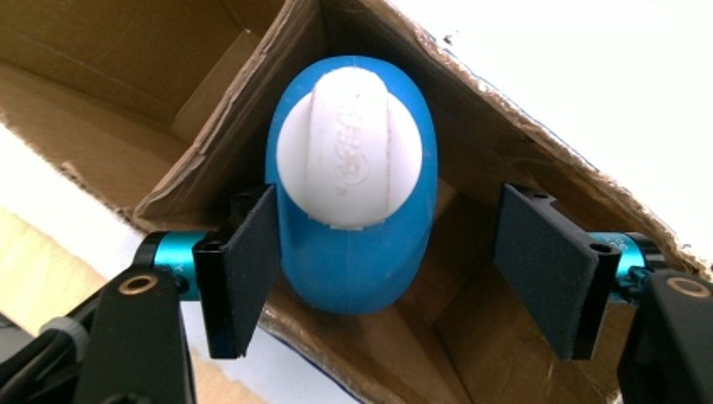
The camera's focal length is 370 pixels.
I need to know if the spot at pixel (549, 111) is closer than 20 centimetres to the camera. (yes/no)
no
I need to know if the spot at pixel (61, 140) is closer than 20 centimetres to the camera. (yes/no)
yes
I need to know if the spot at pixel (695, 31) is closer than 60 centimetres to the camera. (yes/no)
yes
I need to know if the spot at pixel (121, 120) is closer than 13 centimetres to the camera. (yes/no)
no
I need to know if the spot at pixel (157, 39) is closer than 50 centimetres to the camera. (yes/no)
yes
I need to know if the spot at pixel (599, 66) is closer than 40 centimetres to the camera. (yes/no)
yes
